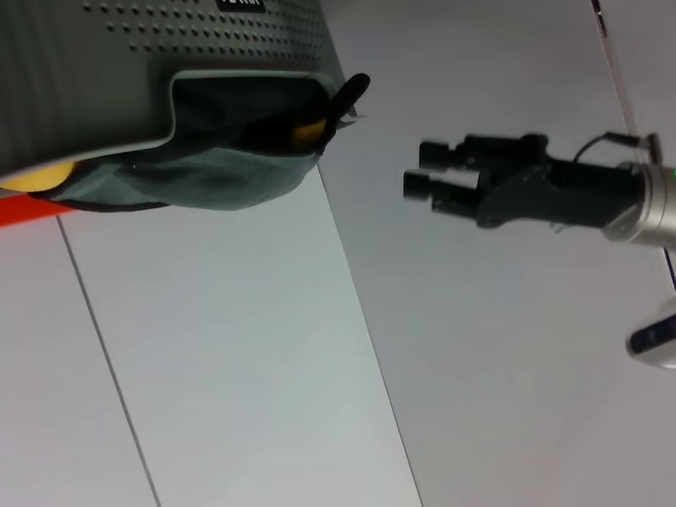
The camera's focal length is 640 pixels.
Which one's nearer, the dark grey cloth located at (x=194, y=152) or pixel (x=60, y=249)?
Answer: dark grey cloth located at (x=194, y=152)
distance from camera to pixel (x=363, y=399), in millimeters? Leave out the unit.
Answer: 824
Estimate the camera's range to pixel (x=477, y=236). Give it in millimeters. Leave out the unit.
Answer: 782
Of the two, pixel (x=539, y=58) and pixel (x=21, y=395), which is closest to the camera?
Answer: pixel (x=21, y=395)
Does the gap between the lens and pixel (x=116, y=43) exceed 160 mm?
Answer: yes
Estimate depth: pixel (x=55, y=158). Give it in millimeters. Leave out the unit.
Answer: 303
